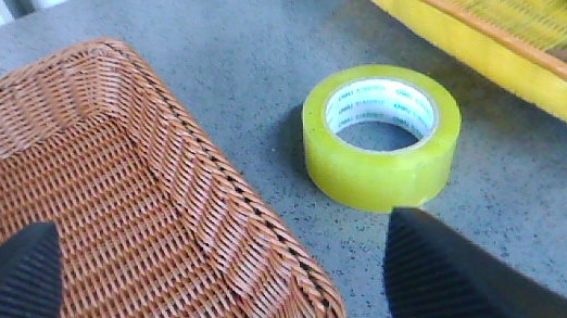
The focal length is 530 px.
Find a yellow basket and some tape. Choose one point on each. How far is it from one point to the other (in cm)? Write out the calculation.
Yellow basket: pixel (512, 14), depth ≈ 50.1 cm
Tape: pixel (364, 179), depth ≈ 36.7 cm
Gap across the image ≈ 21.8 cm
Depth gap = 50.1 − 36.7 = 13.4 cm
Straight-line distance = √(gap across the image² + depth gap²) = √(21.8² + 13.4²) = 25.6 cm
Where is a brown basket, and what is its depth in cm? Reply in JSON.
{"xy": [196, 296], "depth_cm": 34.0}
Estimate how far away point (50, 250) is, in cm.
9.9
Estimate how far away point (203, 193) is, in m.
0.363
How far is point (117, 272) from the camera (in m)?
0.361
